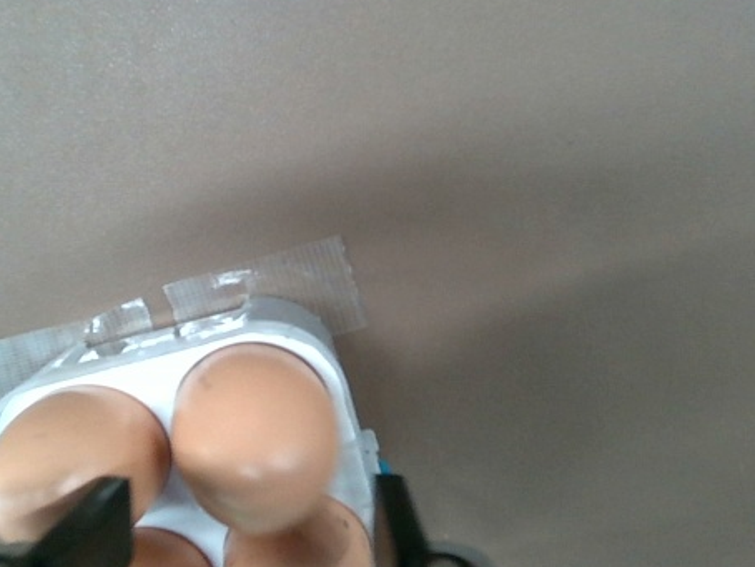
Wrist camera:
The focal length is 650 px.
I'm aiming for the white tray @ [323, 341]: left or right from here? right
Robot self-check: advance 5 centimetres in gripper direction; still short of the white tray @ [323, 341]? no
Please find the distance between the eggs @ [256, 431] and the gripper's fingertips. Write numbers in words. two centimetres
